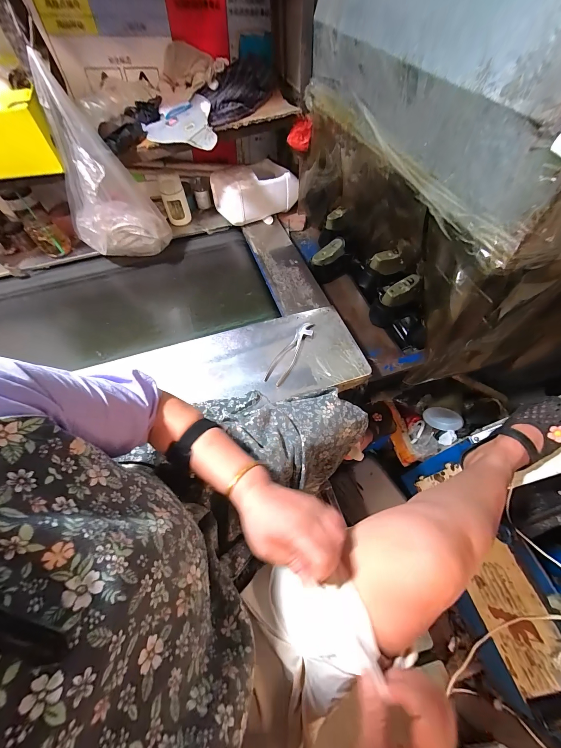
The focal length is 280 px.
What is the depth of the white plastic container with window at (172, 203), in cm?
93.1
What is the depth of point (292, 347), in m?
0.661
